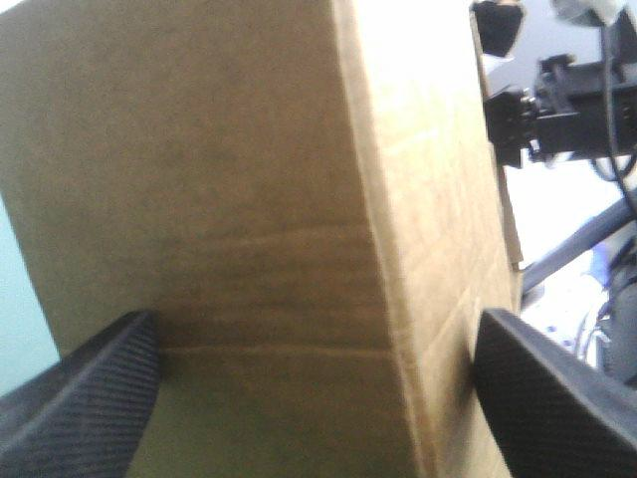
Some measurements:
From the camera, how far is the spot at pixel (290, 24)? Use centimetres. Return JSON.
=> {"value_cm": 8.5}
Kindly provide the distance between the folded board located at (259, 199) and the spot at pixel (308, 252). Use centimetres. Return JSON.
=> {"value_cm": 1.4}
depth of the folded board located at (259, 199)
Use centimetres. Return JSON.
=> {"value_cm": 9.6}
